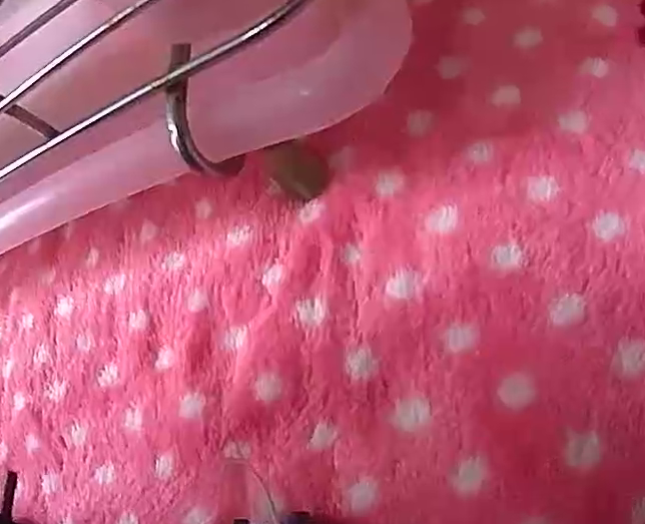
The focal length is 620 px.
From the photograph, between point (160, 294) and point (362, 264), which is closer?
point (362, 264)

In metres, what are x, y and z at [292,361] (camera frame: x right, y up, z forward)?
(-0.007, -0.022, 0.135)

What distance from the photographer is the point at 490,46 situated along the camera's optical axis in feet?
0.48

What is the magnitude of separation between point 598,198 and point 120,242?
0.13m

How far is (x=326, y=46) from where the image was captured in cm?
12.2

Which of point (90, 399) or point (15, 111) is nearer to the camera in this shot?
point (15, 111)

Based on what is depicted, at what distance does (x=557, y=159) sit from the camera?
0.13 metres

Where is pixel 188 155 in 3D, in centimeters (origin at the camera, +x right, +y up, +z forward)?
(-2.8, 2.4, 13.1)

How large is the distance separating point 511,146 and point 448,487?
0.245 ft

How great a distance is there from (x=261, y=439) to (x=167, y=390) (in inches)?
1.26

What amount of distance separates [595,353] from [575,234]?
25 millimetres

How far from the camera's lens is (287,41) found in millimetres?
123

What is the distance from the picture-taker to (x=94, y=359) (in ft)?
0.55

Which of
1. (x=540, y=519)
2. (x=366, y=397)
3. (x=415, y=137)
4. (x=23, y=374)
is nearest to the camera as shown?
(x=540, y=519)

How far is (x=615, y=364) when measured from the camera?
103 mm

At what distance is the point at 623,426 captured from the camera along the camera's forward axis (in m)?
0.10

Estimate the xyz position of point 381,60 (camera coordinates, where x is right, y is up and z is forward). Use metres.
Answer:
(0.012, 0.042, 0.123)

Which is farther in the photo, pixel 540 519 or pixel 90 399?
pixel 90 399

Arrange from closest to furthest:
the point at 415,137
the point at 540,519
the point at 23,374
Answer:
the point at 540,519 < the point at 415,137 < the point at 23,374

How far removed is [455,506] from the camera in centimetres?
10.6

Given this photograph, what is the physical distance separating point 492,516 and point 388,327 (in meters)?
0.04

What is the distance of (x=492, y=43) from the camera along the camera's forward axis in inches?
5.77

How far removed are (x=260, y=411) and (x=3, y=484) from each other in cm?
9.9
